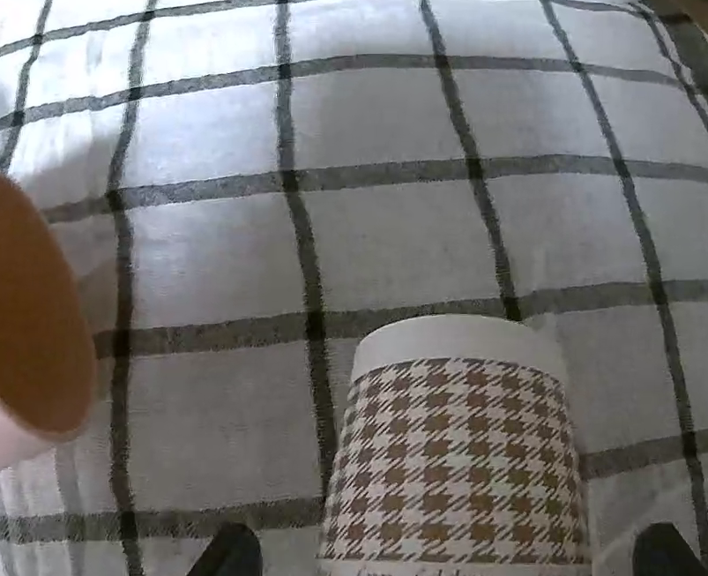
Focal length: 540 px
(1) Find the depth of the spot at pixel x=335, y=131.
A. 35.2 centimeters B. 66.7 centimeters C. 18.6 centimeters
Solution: C
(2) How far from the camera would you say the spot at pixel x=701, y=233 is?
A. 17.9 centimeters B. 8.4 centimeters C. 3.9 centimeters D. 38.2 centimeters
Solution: A
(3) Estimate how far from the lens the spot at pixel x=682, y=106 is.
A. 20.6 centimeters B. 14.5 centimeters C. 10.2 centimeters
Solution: A
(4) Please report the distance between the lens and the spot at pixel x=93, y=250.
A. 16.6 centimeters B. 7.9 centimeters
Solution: A
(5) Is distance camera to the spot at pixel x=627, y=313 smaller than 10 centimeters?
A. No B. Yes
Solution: A
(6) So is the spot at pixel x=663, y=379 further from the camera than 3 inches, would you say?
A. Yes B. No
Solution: A
